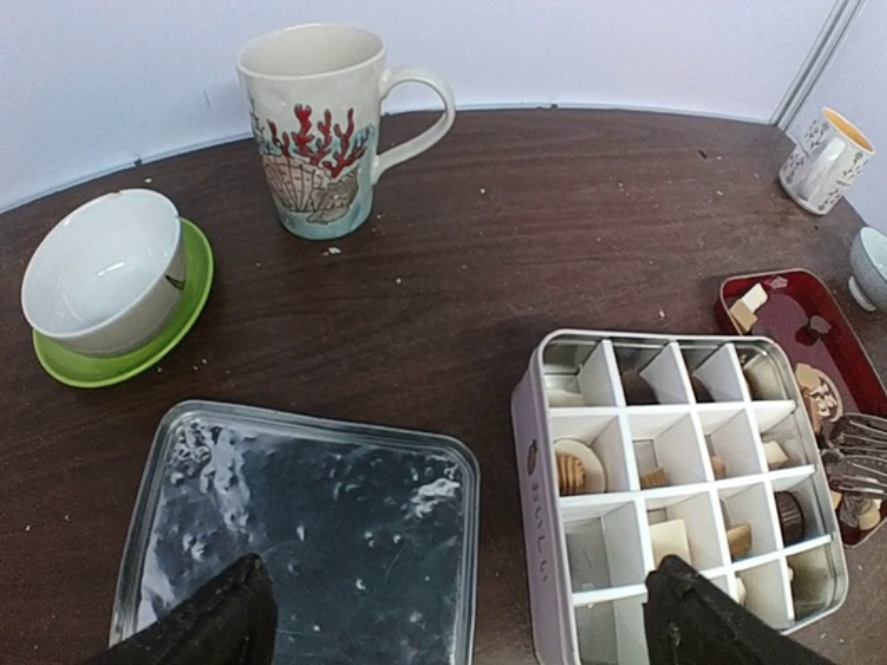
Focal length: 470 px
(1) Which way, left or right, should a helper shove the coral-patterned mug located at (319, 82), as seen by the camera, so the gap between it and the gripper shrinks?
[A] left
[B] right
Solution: B
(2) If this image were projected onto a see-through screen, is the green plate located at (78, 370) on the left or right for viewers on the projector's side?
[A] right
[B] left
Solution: B
